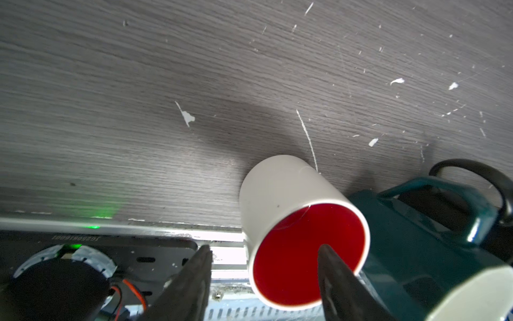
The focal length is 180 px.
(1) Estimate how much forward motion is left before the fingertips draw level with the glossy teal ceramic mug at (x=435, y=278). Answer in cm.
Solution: 0.9 centimetres
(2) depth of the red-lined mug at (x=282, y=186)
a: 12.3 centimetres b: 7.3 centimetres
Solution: a
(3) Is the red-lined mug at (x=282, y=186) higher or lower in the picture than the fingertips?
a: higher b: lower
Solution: a
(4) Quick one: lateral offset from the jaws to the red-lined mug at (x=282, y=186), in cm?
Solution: right: 1.4 centimetres
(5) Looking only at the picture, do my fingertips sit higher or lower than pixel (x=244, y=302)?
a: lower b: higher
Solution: b
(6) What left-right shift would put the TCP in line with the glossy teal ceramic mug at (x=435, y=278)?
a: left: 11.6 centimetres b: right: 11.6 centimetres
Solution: b
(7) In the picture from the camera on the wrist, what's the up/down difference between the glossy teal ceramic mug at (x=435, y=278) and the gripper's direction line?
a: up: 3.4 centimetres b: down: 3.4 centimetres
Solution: b
